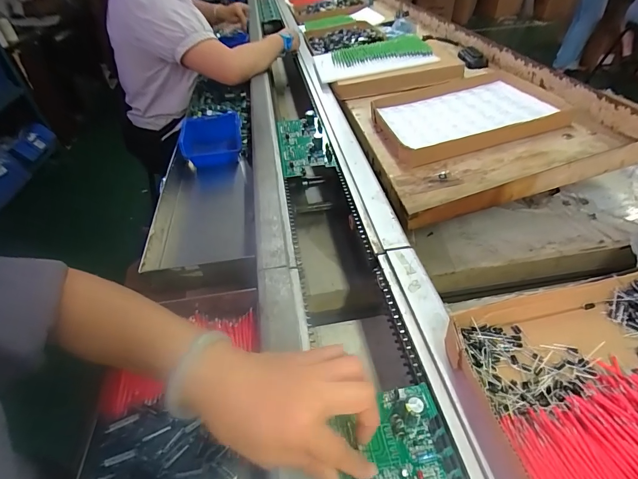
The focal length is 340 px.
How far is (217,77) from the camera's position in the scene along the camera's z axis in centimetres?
93.1

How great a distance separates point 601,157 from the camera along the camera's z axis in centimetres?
51.8

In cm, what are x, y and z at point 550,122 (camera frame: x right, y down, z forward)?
(40.3, -20.4, 59.7)

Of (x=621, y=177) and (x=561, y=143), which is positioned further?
(x=621, y=177)

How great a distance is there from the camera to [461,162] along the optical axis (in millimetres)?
597

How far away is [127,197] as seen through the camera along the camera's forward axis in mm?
2066

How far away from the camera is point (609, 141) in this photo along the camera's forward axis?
58.1 centimetres

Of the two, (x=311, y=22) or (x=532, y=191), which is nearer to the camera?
(x=532, y=191)

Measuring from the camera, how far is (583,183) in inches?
27.47

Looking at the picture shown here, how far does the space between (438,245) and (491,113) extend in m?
0.295

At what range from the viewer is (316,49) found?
109.9cm

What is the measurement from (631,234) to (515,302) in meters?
0.419

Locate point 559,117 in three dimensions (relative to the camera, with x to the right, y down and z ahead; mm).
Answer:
(418, -213, 594)

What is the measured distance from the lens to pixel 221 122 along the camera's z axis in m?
0.742

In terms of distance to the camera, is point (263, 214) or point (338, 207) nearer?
point (263, 214)

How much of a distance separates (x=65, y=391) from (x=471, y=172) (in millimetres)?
606

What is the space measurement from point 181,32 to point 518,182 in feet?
2.699

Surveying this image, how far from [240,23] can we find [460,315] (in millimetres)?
1271

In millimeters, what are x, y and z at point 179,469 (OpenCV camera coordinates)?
(-126, 208, 309)

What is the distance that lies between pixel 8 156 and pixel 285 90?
1.343 m

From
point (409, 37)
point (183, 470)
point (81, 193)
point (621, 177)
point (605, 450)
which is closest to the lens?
point (605, 450)

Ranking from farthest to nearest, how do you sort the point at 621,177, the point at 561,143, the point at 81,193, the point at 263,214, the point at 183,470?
the point at 81,193 → the point at 621,177 → the point at 561,143 → the point at 263,214 → the point at 183,470

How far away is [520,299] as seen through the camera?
1.097ft
